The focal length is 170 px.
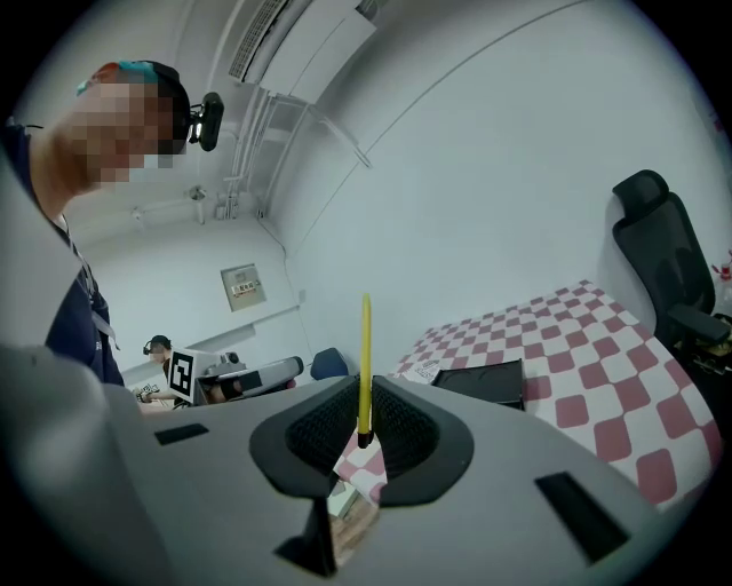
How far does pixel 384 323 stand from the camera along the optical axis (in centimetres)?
146.5

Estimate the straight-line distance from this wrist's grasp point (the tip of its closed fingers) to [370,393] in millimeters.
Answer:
19

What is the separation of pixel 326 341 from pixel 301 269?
1000mm

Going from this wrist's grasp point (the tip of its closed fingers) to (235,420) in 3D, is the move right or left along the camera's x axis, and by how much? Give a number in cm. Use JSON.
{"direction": "left", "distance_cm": 4.0}

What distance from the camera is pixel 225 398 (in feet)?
0.54

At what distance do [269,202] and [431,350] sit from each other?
9.093 ft

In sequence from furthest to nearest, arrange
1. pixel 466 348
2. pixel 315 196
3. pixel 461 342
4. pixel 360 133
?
1. pixel 315 196
2. pixel 360 133
3. pixel 461 342
4. pixel 466 348

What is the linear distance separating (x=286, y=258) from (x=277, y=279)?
35.7 cm

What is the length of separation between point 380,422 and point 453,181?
1.13m

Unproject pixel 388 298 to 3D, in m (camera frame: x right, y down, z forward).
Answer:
(0.202, 0.064, 1.371)

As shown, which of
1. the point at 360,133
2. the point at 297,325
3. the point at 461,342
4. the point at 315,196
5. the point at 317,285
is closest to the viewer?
the point at 461,342

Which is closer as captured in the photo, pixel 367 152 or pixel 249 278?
pixel 367 152

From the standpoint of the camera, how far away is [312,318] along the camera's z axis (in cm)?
229.2

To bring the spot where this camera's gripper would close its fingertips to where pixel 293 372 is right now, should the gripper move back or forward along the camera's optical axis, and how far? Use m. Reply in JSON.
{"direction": "forward", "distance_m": 0.083}

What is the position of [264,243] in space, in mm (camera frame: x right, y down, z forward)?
(-1442, -689, 2277)

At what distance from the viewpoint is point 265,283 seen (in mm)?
2135

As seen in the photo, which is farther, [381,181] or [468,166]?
[381,181]

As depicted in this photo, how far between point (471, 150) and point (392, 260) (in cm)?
86.2

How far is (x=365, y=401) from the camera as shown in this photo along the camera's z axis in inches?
3.92

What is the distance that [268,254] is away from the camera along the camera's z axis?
2.26 meters

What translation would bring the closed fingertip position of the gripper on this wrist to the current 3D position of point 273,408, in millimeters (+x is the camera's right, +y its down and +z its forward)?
(-31, -3, -47)

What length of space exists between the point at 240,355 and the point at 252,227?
5.900ft

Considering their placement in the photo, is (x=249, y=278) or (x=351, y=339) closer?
(x=351, y=339)

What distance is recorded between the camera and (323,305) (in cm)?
203.2

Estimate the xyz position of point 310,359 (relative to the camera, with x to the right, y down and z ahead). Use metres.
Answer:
(-0.720, 0.955, 2.203)

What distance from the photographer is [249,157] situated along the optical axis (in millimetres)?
1442

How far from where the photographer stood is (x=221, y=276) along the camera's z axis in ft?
5.88
